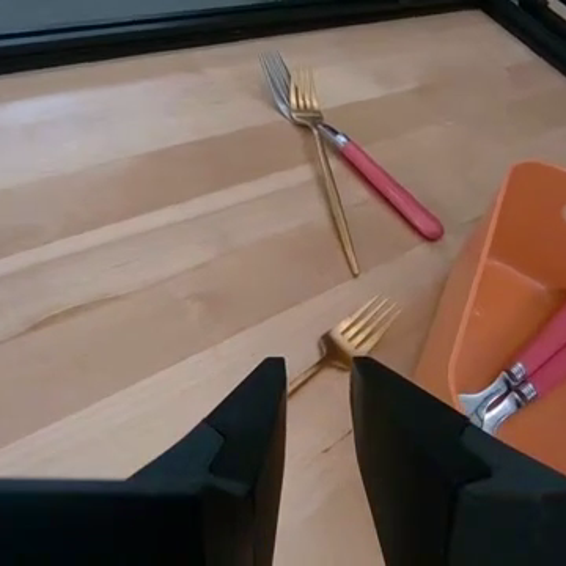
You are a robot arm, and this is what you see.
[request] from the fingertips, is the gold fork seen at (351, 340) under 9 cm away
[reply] No.
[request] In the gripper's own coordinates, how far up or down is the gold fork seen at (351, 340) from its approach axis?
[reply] Down 6.6 cm.
